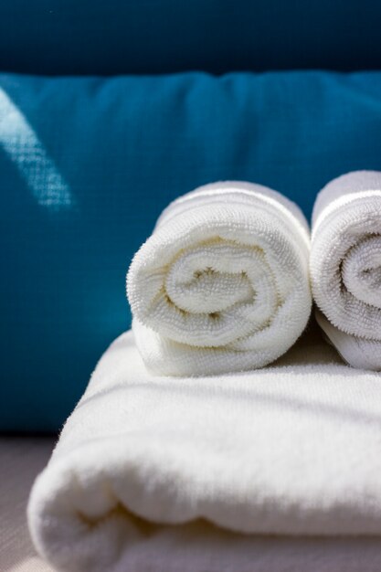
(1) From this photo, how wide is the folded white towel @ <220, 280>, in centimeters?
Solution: 11.0 centimetres.
